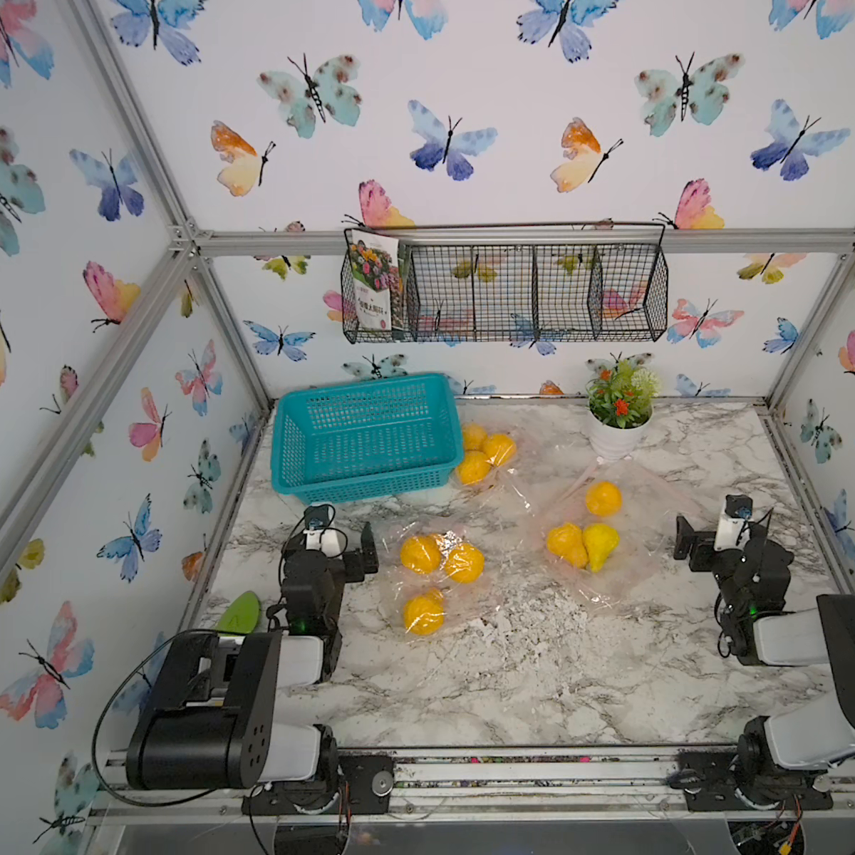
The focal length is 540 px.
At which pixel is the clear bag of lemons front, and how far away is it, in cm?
(435, 573), 90.4 cm
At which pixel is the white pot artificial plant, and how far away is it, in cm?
(621, 405), 101.4 cm
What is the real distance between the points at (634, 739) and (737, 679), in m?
0.198
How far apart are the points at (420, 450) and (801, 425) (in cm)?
83.5
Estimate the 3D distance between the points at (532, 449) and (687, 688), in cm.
53.0
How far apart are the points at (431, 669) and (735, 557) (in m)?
0.504
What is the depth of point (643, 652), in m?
0.874
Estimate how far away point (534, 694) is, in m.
0.835
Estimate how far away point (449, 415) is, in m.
1.085
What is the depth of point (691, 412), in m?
1.216
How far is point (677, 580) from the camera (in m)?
0.953
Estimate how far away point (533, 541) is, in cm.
97.4
